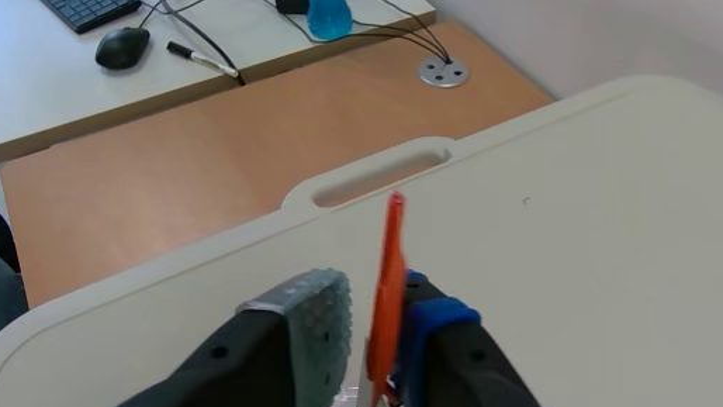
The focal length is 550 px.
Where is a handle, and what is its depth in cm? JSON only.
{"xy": [376, 172], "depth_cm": 38.9}
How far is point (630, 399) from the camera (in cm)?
28.7
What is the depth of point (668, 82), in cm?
44.8
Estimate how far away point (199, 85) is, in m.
0.789
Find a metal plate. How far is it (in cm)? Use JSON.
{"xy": [445, 76], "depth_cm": 82.1}
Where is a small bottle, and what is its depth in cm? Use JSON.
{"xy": [329, 10], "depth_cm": 84.6}
